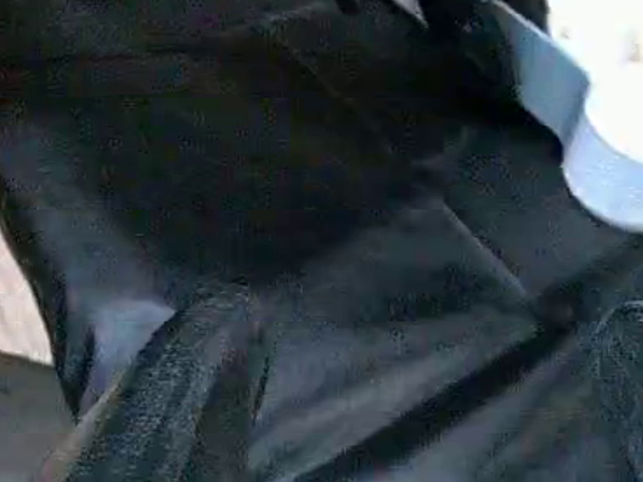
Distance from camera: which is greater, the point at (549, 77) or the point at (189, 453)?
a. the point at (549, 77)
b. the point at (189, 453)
a.

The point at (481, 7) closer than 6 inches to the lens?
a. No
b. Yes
a.

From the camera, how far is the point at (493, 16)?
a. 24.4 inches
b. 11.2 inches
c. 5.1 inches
b.

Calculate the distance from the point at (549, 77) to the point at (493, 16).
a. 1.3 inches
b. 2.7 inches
a.

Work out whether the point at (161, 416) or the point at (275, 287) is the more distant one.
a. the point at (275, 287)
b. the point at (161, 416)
a.

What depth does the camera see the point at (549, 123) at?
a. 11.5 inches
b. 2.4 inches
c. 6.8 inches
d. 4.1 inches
a.

